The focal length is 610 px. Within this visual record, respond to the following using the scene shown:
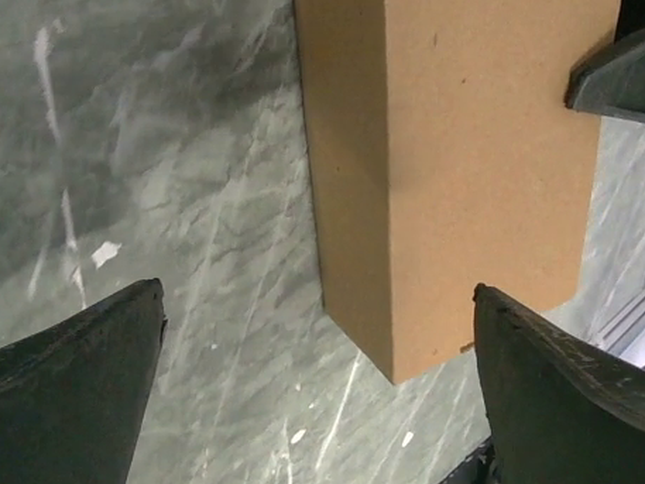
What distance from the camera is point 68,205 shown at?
16.3cm

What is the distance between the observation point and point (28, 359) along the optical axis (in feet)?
0.316

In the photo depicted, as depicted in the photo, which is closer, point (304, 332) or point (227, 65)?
point (227, 65)

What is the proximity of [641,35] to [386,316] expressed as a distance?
0.121m

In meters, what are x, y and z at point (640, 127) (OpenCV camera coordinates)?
(0.251, -0.090, 0.468)

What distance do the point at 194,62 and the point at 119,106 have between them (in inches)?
1.00

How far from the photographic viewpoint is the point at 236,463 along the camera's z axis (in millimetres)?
254

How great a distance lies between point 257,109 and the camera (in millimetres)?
196

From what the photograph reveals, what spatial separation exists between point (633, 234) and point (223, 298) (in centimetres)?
47.6

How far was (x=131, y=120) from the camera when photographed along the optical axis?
16.7 centimetres

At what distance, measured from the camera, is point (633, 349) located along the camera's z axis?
72.1 cm

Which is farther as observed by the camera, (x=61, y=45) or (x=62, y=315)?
(x=62, y=315)

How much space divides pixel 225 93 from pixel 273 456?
0.537 feet

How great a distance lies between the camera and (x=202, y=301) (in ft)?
0.684

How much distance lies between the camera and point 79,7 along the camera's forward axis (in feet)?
0.481

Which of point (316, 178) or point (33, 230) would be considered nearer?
point (33, 230)

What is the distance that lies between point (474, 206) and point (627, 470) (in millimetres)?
138

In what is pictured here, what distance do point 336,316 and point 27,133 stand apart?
0.137 metres

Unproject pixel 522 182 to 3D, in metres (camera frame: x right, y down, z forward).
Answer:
(0.069, -0.020, 0.207)

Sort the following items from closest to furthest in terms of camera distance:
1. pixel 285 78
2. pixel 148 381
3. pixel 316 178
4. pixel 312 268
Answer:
pixel 148 381
pixel 285 78
pixel 316 178
pixel 312 268

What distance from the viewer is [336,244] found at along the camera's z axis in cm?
22.4

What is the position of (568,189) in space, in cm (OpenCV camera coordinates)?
(9.1, -1.9, 22.2)

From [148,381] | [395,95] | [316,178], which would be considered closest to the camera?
[148,381]
